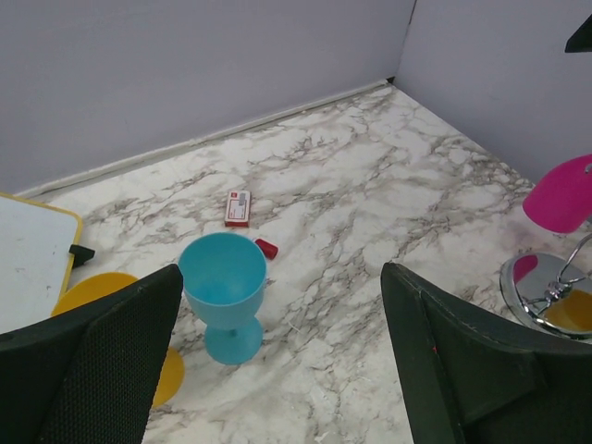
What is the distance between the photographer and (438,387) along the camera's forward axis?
0.300 ft

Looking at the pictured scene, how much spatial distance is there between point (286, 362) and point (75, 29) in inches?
20.89

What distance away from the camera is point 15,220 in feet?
1.56

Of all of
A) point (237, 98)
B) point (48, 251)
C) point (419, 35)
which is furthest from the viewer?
point (419, 35)

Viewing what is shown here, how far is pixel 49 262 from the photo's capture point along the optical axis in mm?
470

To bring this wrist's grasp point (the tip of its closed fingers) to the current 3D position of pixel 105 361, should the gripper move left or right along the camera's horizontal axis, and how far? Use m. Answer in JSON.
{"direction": "left", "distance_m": 0.040}

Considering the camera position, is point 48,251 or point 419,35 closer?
point 48,251

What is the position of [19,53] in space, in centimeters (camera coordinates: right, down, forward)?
(-37.1, -23.1, 47.7)

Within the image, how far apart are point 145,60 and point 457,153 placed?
61.2cm

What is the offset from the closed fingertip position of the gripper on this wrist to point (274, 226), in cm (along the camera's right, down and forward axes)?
(-3.3, -2.0, 44.0)

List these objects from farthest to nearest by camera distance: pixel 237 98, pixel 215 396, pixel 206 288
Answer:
1. pixel 237 98
2. pixel 215 396
3. pixel 206 288

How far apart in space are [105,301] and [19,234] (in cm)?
48.2

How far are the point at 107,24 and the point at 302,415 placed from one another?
0.58m

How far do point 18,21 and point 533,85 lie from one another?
2.757ft

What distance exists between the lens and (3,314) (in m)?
0.41

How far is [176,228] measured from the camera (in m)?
0.57

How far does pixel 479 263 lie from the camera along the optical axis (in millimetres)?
575

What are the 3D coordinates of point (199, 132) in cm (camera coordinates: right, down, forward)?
(-20.0, -18.9, 72.5)

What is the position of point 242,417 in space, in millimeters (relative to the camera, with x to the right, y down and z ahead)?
(-64, 216, 408)

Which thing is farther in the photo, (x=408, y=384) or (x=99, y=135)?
(x=99, y=135)

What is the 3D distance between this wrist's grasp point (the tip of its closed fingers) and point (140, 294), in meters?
0.06

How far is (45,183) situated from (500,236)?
78.1 centimetres

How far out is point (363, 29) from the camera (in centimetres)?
78.5

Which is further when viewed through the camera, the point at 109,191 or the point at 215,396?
the point at 109,191

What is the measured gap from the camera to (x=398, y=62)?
3.037 feet

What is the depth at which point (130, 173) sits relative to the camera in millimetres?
640

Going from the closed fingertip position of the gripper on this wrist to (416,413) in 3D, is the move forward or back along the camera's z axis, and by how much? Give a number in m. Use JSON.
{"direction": "back", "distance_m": 0.041}
